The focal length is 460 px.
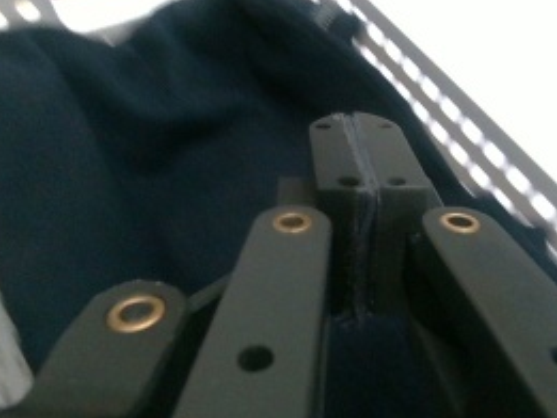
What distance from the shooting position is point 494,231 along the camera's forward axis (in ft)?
0.25

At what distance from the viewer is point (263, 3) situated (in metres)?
0.24

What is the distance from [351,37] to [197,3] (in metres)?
0.09

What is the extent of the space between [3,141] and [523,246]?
0.714 feet

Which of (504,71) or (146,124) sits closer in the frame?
(146,124)

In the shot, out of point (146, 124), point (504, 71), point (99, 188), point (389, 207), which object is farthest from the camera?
point (504, 71)

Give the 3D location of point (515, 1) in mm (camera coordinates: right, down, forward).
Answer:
(206, -181, 380)

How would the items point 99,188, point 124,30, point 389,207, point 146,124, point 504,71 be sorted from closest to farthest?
point 389,207 → point 99,188 → point 146,124 → point 124,30 → point 504,71

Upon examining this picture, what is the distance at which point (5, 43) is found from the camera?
0.734 feet

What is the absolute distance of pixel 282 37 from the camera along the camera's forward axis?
0.793 ft

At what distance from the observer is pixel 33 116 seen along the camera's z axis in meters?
0.20

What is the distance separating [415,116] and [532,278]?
6.60 inches

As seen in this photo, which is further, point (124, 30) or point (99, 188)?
point (124, 30)

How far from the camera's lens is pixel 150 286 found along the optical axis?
0.07 m

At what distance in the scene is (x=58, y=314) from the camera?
6.75 inches

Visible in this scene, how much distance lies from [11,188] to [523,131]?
29.3 cm

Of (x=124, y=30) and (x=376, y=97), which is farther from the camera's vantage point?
(x=124, y=30)

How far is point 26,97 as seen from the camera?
205 millimetres

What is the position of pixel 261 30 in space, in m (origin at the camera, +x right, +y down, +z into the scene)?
(-0.009, -0.095, 0.247)

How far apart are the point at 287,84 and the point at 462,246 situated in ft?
0.63

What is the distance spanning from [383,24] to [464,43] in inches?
5.94

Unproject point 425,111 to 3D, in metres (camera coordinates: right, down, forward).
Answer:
(0.074, -0.048, 0.225)

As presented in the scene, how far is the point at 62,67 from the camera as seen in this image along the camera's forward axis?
0.23 meters
